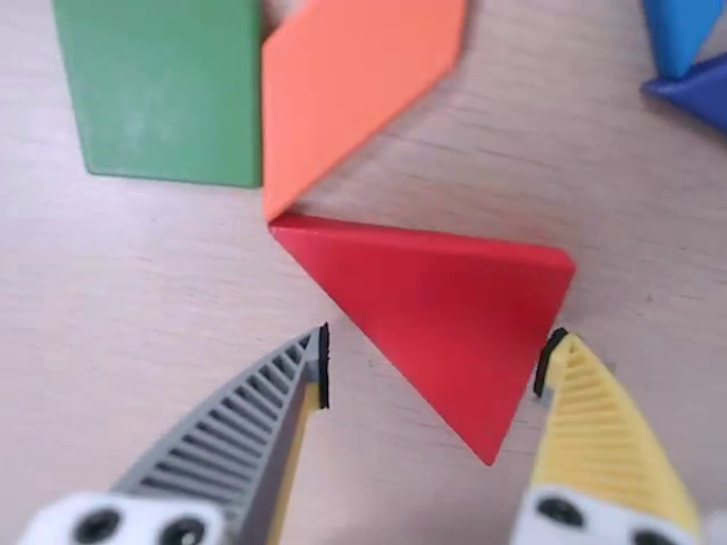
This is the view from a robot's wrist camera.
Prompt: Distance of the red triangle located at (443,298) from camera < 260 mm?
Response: Yes

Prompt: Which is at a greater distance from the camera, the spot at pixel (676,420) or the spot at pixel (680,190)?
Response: The spot at pixel (676,420) is more distant.

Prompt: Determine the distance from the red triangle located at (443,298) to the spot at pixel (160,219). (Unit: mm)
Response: 67 mm or so.

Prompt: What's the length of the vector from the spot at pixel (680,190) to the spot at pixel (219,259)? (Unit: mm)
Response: 105 mm

